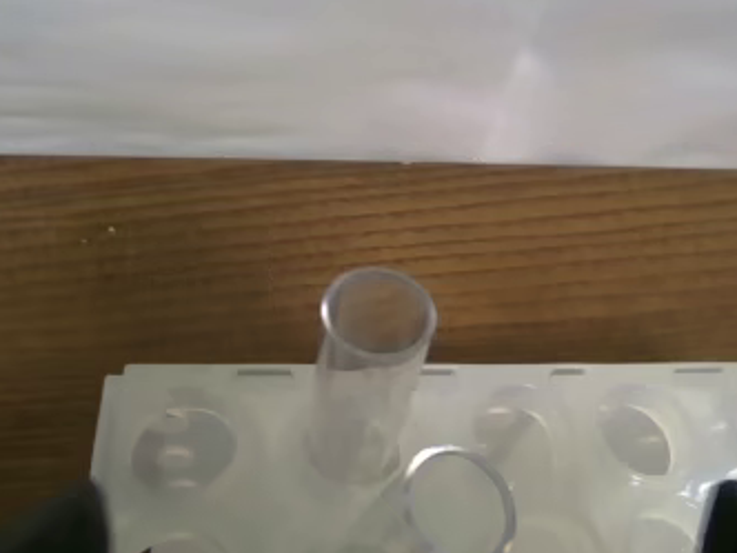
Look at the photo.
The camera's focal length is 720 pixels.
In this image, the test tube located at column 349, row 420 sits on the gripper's left.
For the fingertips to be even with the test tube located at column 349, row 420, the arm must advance 33 mm.
